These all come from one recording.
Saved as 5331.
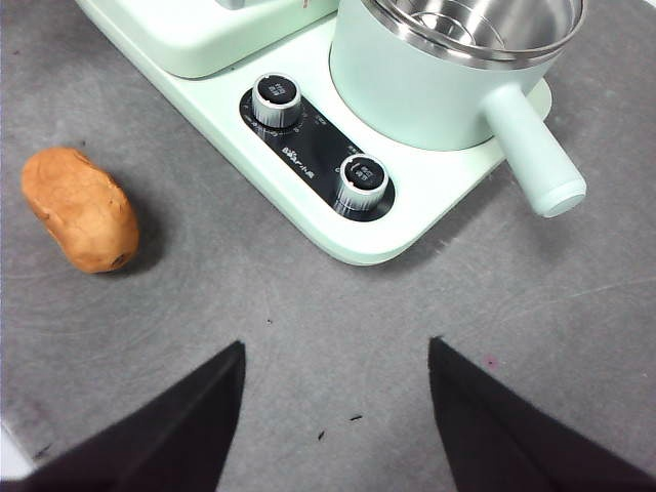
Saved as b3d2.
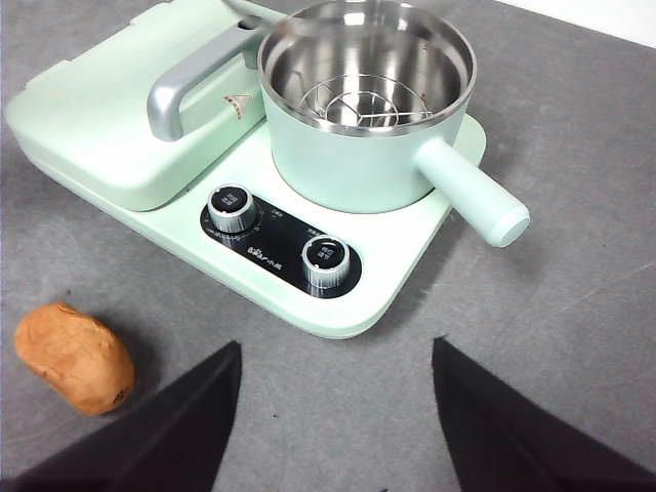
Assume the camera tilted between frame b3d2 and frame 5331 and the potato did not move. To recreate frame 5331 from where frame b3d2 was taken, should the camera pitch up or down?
down

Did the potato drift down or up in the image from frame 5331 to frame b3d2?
down

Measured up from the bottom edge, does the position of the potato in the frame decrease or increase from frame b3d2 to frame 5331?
increase

